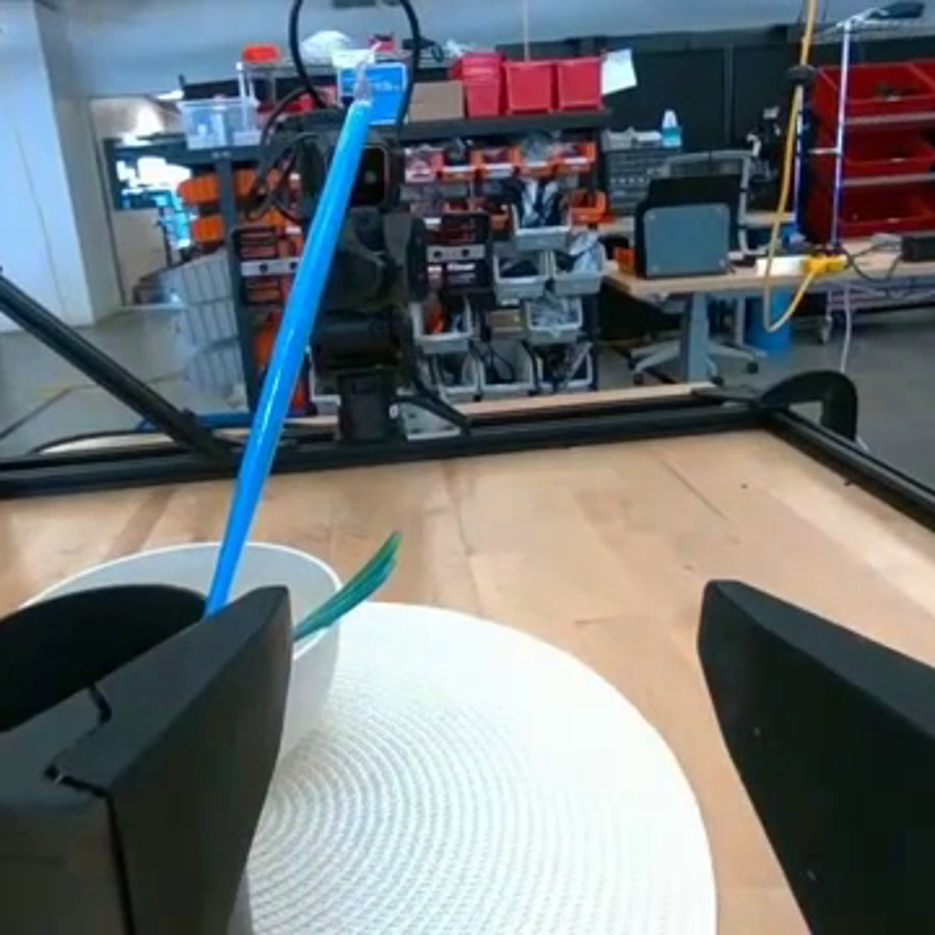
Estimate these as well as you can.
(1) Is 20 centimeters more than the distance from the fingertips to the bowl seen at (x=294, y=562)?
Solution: No
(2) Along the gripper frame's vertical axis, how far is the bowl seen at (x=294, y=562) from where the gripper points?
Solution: Down: 12.7 centimeters
